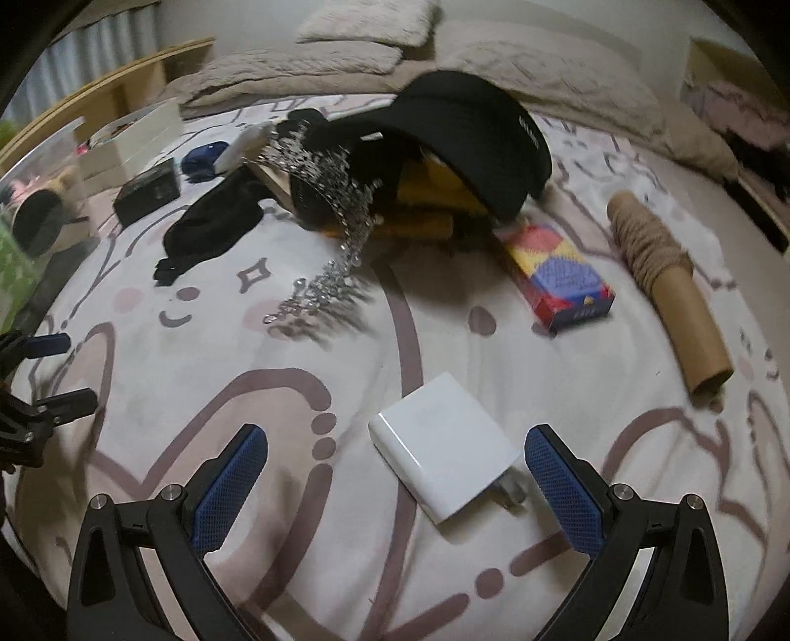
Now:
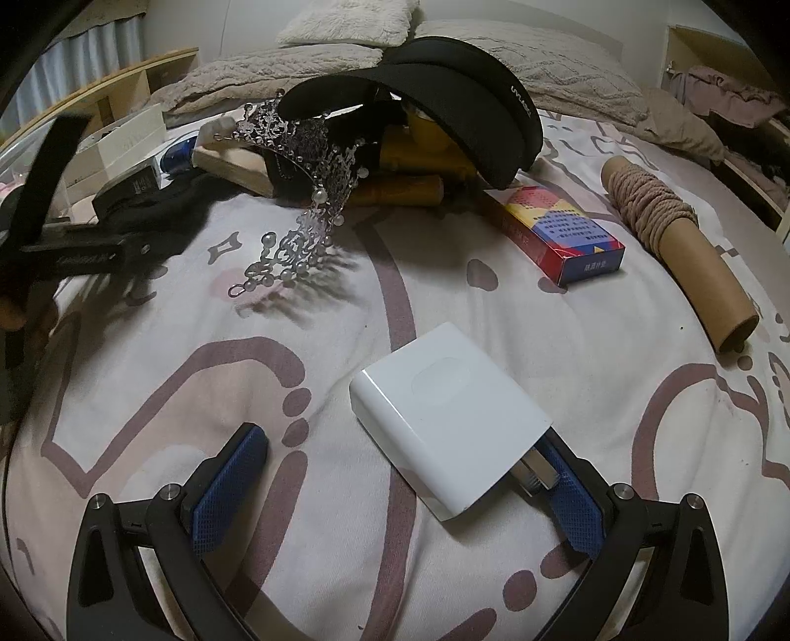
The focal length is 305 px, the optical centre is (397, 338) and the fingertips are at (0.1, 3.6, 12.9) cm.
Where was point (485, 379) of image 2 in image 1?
[473, 421]
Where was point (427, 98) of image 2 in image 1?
[440, 143]
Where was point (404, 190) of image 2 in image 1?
[417, 226]
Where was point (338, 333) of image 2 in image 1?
[357, 362]
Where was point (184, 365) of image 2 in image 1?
[226, 388]
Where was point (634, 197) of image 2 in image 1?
[633, 239]
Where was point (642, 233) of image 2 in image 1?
[637, 274]
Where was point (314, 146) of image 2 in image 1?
[335, 177]
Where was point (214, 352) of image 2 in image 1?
[252, 379]
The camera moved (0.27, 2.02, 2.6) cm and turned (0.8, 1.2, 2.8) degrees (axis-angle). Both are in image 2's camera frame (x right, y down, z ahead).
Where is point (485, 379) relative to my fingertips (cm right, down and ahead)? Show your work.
Same point in image 1: (473, 421)
Lens distortion: too large to triangulate
Depth by eye: about 8.9 cm
Right of the camera = (x - centre x) * depth / focal length = (485 - 397) * 8.9 / 305 = 2.6 cm
Down from the camera = (y - centre y) * depth / focal length = (379 - 338) * 8.9 / 305 = 1.2 cm
From the fingertips = (right, down, depth) - fingertips = (2.6, 1.2, 8.9) - (0.1, 3.6, 12.9) = (2.5, -2.4, -4.0) cm
Between the fingers? no
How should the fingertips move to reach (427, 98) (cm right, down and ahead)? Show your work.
Same point in image 1: (440, 143)
Lens distortion: too large to triangulate
Depth by eye: about 11.2 cm
Right of the camera: about 1.4 cm
Down from the camera: about -11.5 cm
From the fingertips = (right, down, depth) - fingertips = (1.4, -11.5, 11.2) - (0.1, 3.6, 12.9) = (1.3, -15.1, -1.7) cm
Between the fingers? no
